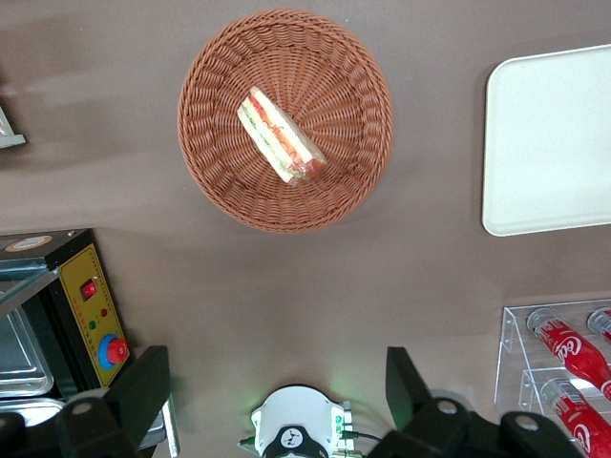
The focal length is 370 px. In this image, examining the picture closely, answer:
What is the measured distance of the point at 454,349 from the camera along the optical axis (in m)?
0.695

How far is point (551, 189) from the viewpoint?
577mm

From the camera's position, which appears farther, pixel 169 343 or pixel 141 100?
pixel 169 343

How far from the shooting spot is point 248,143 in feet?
1.801

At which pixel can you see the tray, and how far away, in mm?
[553, 143], 551 mm

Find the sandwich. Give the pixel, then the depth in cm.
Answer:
[281,135], 46.2 cm

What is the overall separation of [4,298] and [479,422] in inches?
21.15

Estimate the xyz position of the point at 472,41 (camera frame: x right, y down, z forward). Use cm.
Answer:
(22.5, -26.5, 50.5)

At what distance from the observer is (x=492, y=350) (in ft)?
2.277

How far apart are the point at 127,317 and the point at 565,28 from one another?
0.827m

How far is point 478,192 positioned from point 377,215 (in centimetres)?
16.2

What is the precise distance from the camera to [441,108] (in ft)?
1.764

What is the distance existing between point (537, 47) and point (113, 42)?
587mm

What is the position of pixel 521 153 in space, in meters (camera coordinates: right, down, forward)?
(0.324, -0.123, 0.558)

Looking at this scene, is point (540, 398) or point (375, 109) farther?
point (540, 398)

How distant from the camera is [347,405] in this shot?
2.461 ft

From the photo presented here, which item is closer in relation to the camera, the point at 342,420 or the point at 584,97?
the point at 584,97

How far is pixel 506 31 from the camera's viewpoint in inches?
19.66

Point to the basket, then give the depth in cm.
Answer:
[333, 67], 50.9 cm

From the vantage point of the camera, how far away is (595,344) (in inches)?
26.34
